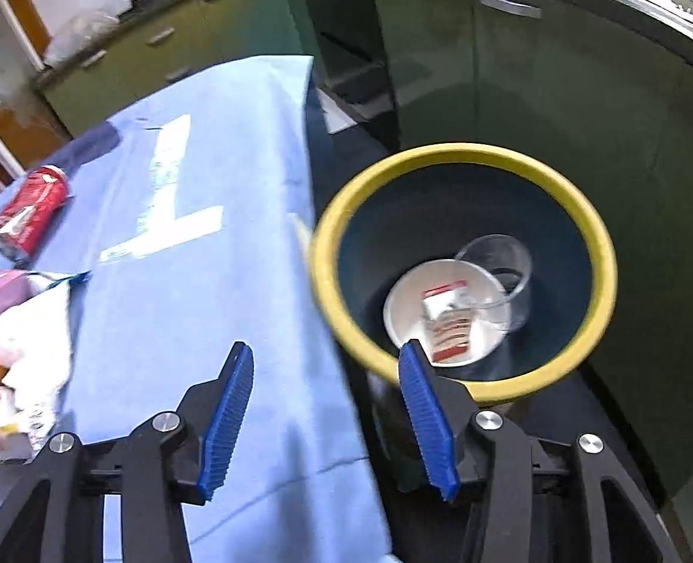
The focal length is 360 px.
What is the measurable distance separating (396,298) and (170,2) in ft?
5.36

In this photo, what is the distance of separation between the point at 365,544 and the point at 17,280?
1.035 ft

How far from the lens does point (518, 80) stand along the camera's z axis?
0.52m

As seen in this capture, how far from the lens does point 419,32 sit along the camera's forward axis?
69.0cm

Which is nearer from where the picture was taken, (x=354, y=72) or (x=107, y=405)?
(x=107, y=405)

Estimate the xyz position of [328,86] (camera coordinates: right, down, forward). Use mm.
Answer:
(-75, -935, 1568)

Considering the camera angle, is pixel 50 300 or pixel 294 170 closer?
pixel 50 300

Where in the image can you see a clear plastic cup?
(498, 267)

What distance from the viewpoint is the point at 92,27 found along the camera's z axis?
3.313ft

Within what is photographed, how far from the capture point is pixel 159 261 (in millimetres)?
243

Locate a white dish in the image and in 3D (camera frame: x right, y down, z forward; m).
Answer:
(407, 310), at (0.069, 0.032, 0.405)

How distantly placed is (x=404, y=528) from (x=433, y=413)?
766 mm

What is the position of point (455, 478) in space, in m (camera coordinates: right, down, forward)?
(0.024, 0.042, 0.067)

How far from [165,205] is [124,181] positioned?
0.10 metres

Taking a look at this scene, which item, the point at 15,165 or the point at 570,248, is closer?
the point at 570,248

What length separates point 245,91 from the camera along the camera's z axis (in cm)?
35.7

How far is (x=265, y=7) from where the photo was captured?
1.30 m

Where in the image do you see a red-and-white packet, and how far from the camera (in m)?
[447,327], 0.373 m

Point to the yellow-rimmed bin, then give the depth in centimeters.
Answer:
(462, 156), 31.2 centimeters

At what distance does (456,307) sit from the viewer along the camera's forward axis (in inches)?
13.91

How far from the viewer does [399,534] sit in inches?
25.55
